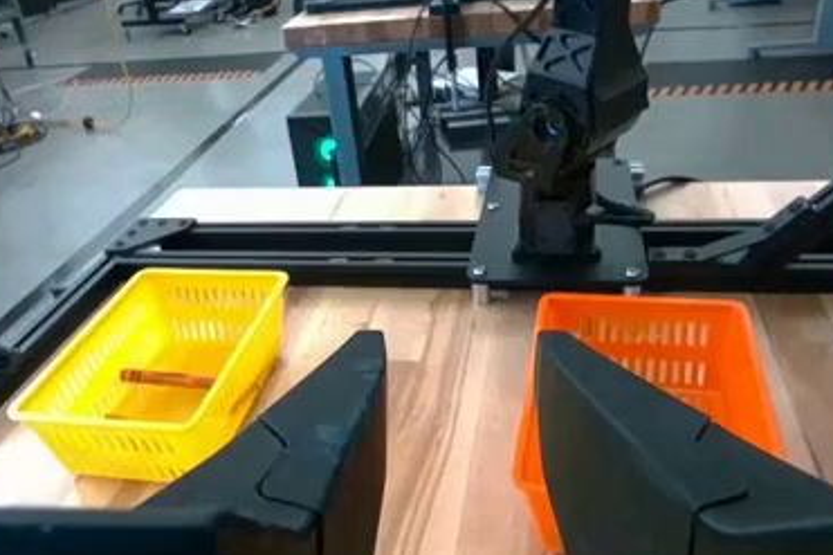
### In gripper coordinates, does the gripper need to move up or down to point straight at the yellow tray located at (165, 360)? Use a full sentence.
In the gripper frame, pointing straight at the yellow tray located at (165, 360) requires the gripper to move down.

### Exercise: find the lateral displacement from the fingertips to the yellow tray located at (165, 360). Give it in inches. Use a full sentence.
Seen from the wrist camera, the yellow tray located at (165, 360) is offset from the fingertips by 7.0 in left.

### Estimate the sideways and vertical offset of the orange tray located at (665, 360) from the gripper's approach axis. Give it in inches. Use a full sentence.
To line the gripper up with the orange tray located at (665, 360) in its own frame, it should move 5.6 in right and 6.1 in down.

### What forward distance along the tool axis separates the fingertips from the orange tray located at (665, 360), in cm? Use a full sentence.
The forward offset of the orange tray located at (665, 360) from the gripper's fingertips along the gripper's axis is 27.8 cm.

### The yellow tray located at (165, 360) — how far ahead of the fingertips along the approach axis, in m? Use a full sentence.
The approach depth from the fingertips to the yellow tray located at (165, 360) is about 0.350 m.

